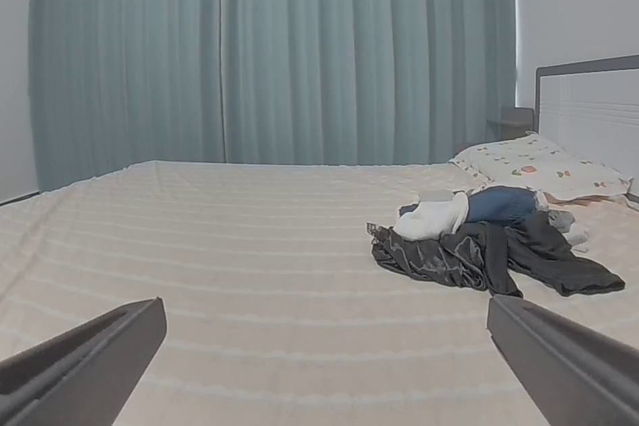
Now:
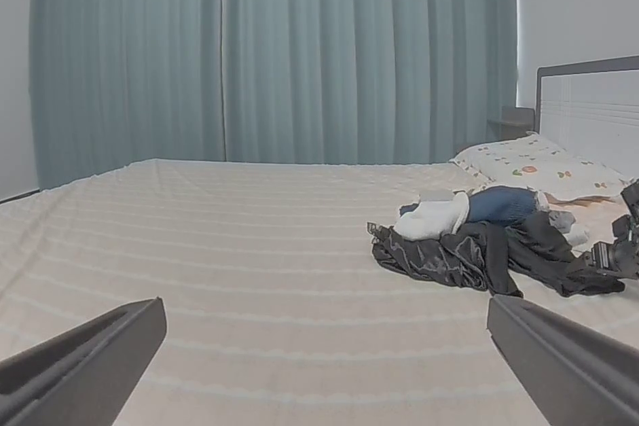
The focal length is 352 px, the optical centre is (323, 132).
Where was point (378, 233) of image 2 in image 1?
[378, 233]
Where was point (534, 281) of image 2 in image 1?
[533, 281]
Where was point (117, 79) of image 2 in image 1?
[117, 81]
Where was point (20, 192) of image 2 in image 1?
[20, 194]
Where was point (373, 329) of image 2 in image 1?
[373, 330]
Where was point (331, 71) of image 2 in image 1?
[330, 72]
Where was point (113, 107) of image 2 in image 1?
[112, 109]
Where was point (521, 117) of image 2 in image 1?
[520, 117]
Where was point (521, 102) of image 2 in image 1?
[520, 102]
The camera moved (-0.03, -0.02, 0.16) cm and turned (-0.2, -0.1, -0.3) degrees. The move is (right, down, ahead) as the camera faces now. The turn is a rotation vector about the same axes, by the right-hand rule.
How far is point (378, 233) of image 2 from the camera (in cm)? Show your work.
Same point in image 1: (378, 233)
Lens distortion: small
With the camera's turn undone = (378, 233) rotated by (0.2, 0.1, 0.3) degrees = (378, 232)
Shift in y = 232 - 233 = -1 px, too small to triangulate
Depth by eye ≈ 70.6 cm
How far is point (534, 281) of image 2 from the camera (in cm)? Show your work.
Same point in image 1: (533, 281)
Lens distortion: too large to triangulate
Depth by eye ≈ 55.3 cm
